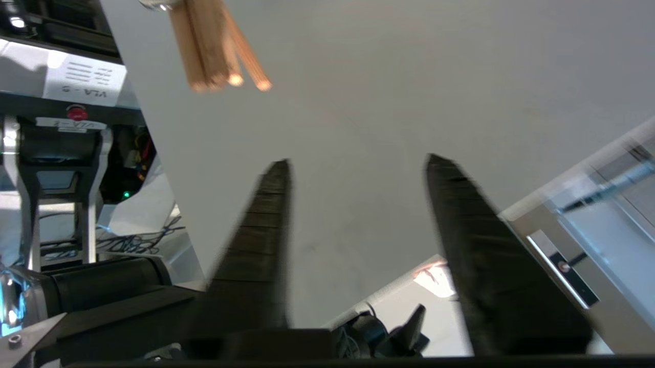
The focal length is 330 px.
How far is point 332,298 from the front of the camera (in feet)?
0.542

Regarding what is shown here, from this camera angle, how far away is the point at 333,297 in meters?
0.165

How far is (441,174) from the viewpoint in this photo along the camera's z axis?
0.119 meters

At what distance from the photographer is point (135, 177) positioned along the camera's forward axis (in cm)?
85.8

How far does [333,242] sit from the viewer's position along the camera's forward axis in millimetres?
163

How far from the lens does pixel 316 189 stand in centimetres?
17.4

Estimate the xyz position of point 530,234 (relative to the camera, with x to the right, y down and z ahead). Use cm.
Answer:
(87.1, 18.7, 138.7)

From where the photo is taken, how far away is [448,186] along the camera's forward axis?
0.113m

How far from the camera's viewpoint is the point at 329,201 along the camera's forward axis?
17.2cm

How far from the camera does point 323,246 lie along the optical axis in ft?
0.538
